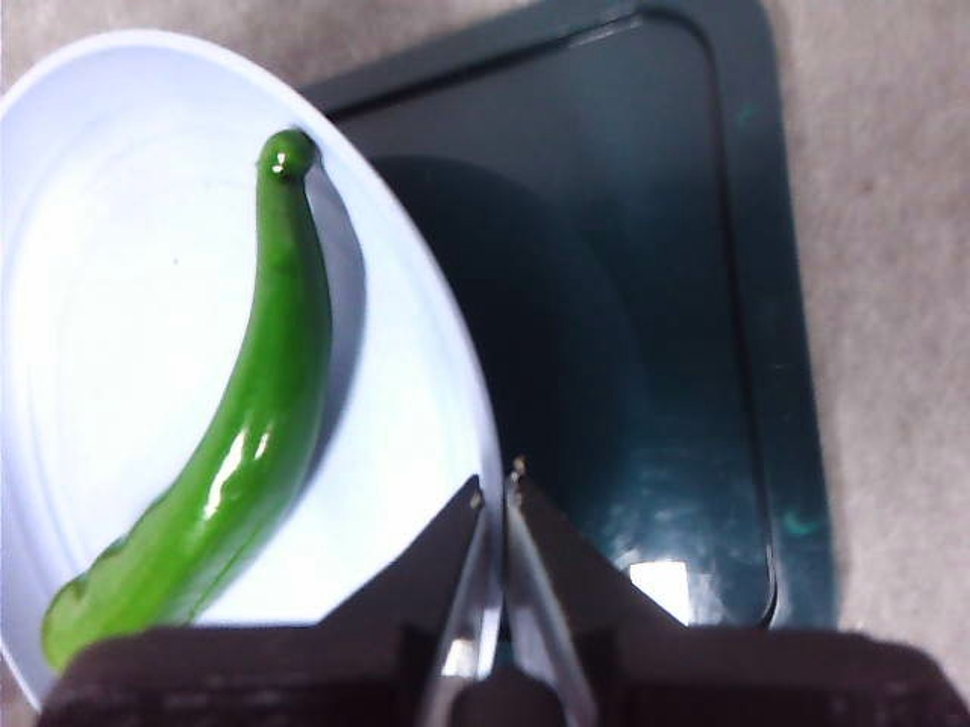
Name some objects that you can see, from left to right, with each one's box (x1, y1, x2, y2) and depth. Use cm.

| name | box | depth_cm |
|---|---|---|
| green chili pepper | [42, 130, 332, 669] | 15.0 |
| dark green tray | [306, 0, 835, 626] | 16.4 |

